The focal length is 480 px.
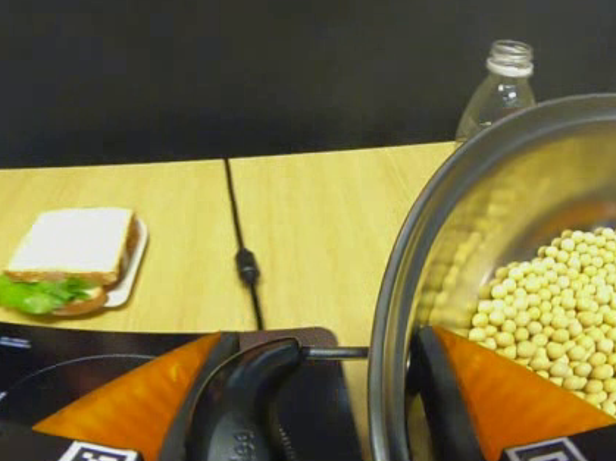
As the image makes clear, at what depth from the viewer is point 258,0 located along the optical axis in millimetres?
485

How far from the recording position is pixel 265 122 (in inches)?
24.10

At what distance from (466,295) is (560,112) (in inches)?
3.90

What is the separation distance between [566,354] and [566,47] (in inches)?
20.40

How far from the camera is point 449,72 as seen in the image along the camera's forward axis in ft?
1.826

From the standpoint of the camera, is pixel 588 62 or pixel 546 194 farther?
pixel 588 62

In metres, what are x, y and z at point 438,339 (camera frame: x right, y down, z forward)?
(0.037, 0.038, 0.132)

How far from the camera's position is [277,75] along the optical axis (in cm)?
56.1

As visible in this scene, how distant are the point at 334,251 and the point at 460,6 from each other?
0.364 meters

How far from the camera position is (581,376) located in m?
0.158

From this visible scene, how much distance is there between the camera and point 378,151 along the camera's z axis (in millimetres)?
592

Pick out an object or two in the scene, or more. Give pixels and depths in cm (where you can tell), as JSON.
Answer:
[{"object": "cable", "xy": [243, 254]}, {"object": "clear bottle", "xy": [499, 88]}, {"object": "black induction cooktop", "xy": [13, 361], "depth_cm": 28.3}, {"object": "plate", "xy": [125, 282], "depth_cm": 40.2}]

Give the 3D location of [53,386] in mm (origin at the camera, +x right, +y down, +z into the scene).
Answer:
(-167, 132, 271)

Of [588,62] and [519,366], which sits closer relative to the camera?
[519,366]

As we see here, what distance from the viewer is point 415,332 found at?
0.459 feet

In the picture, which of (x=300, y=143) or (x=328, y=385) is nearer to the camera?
(x=328, y=385)

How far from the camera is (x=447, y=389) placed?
0.355 ft

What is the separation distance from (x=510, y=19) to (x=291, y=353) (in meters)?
0.547
